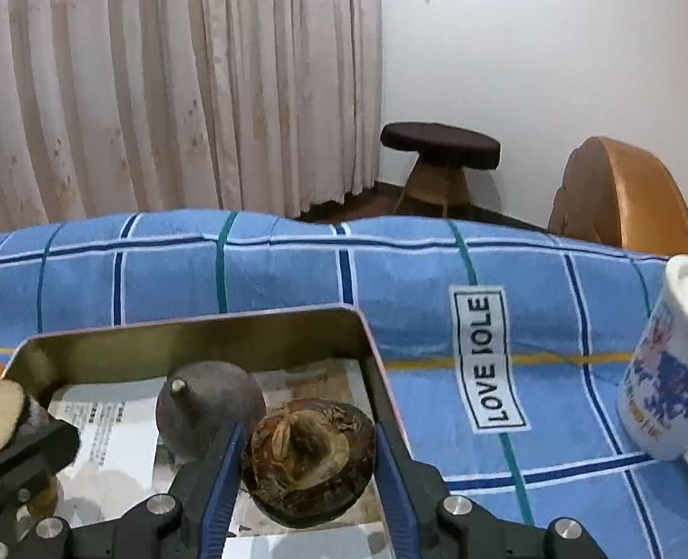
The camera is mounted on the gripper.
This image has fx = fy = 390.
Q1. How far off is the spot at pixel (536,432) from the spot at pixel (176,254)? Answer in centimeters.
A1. around 24 cm

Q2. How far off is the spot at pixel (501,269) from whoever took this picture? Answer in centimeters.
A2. around 23 cm

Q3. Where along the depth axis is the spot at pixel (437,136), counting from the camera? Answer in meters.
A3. around 1.76 m

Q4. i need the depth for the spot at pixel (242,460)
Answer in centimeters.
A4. around 10 cm

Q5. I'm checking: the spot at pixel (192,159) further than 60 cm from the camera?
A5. yes

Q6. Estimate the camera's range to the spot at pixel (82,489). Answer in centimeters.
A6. around 14 cm

